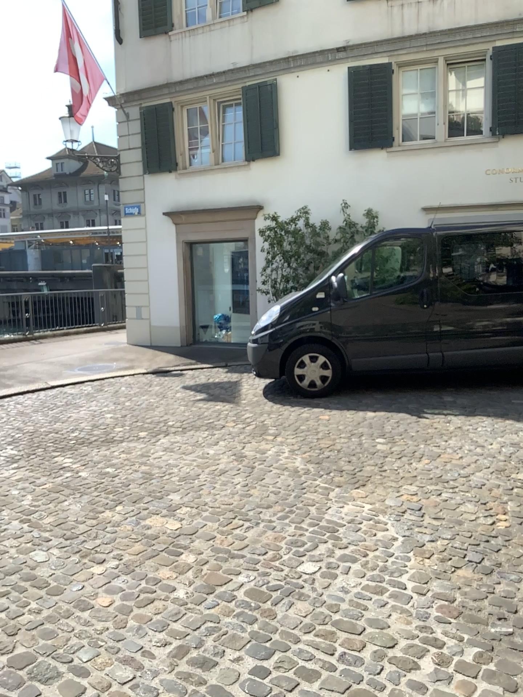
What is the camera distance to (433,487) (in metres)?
3.85

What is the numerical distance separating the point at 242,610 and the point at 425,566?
3.06 ft

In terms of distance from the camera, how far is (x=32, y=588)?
9.30 ft

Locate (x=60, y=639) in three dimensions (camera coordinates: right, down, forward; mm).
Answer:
(-833, 1206, 2396)

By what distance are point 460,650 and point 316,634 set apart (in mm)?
552

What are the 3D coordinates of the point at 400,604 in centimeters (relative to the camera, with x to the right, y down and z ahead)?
(60, 112, 253)

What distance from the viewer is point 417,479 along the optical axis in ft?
13.1

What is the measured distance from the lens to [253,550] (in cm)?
309

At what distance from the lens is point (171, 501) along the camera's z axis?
383cm

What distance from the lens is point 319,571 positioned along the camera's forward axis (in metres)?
2.83

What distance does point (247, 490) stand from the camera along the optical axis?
155 inches

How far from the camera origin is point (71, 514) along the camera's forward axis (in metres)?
3.70

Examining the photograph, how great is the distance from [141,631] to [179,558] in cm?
63

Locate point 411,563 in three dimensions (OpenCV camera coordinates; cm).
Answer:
(73, 107, 287)

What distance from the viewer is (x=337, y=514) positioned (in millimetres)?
3488
